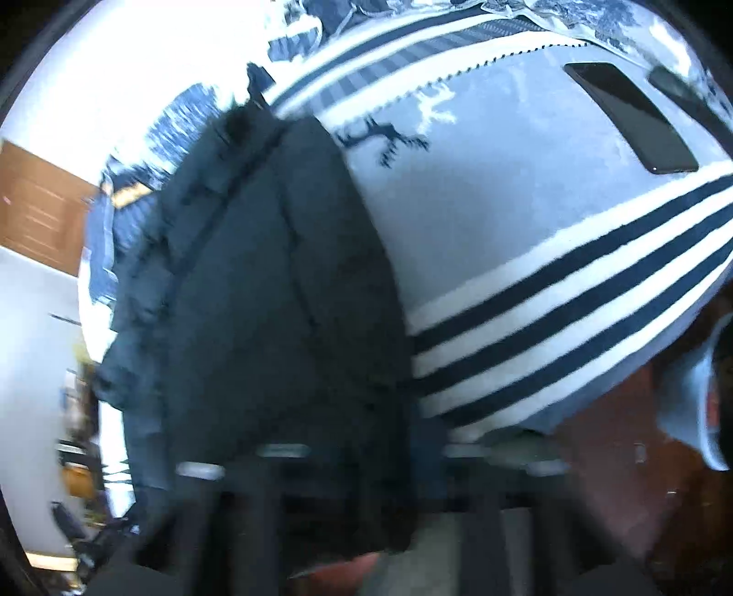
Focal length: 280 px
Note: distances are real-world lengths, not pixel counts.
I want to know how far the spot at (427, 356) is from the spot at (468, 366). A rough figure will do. 25 mm
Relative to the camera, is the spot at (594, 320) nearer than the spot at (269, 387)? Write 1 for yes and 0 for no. 1
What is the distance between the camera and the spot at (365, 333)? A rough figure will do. 173 mm
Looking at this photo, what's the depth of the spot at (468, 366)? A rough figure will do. 154 mm
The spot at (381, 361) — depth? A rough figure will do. 168 mm
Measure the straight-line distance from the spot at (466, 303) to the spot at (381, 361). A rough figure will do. 61 mm
